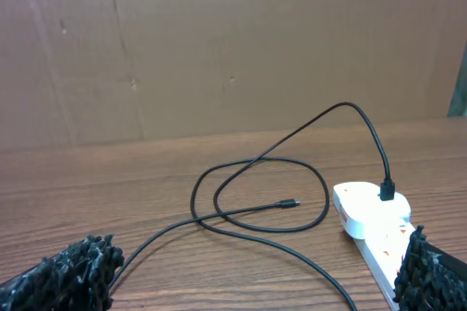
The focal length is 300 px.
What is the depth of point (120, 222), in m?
0.387
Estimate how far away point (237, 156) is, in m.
0.536
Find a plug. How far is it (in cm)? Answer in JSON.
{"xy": [387, 191], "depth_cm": 30.9}
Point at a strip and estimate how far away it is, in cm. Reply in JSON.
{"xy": [367, 216], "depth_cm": 29.9}
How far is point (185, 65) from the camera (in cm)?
56.9
